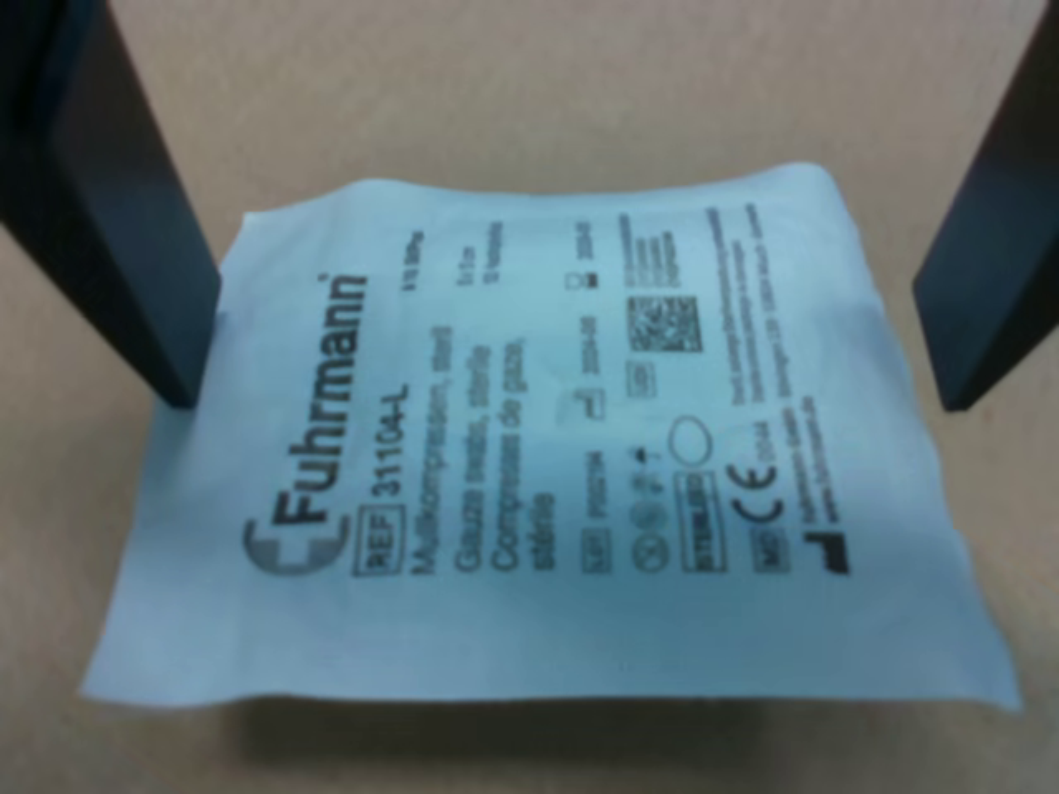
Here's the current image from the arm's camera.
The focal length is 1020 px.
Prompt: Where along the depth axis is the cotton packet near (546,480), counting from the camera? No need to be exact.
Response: 10 centimetres

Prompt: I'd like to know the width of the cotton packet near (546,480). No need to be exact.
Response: 8 centimetres

